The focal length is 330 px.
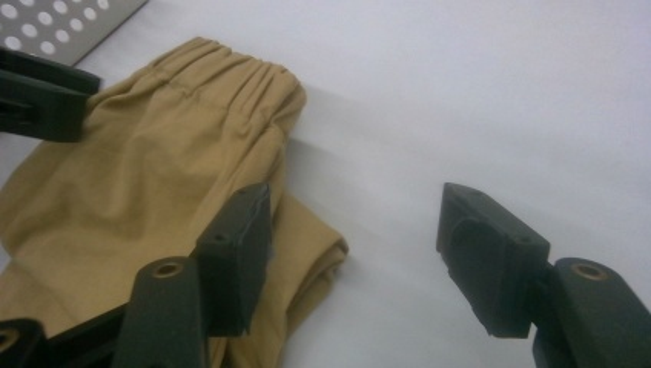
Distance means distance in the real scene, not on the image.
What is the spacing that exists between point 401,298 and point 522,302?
85 mm

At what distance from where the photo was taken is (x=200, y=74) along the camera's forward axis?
0.615ft

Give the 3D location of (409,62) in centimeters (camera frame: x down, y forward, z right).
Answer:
(-8.2, 22.2, 5.7)

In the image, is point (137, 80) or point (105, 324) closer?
point (105, 324)

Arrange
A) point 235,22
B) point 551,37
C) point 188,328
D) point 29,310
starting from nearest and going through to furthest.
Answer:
point 188,328 < point 29,310 < point 551,37 < point 235,22

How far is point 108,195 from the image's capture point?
0.18 metres

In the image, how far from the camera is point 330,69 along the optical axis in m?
0.23

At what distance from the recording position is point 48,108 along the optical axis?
0.13 m

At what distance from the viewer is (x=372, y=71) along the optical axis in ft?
0.73

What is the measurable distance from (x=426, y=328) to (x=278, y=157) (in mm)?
103

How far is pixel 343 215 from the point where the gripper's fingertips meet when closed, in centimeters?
6.5

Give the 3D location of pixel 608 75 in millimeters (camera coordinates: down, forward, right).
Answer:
(-63, 190, 164)

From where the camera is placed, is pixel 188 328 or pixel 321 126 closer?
pixel 188 328

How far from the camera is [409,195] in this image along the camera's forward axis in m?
0.18

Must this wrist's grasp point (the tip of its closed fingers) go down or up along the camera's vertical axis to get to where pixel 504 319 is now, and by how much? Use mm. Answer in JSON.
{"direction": "down", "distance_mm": 22}

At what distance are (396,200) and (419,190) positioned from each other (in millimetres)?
13

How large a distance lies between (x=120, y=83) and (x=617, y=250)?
0.864ft

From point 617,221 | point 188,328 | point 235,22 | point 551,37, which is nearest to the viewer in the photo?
point 188,328

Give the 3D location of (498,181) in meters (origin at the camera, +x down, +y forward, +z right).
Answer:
(-0.002, 0.171, 0.090)

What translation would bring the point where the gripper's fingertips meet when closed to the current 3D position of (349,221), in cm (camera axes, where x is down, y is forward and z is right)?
(1.1, 6.2, 0.4)

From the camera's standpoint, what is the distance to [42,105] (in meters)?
0.13

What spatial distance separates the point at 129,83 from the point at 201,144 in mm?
64

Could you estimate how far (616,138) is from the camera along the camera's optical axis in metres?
0.17

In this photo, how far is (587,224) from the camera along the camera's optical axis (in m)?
0.15

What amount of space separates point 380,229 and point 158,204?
0.377 ft

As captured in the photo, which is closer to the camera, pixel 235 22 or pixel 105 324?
pixel 105 324

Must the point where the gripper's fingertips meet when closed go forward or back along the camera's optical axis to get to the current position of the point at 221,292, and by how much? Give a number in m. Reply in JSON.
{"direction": "back", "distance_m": 0.042}
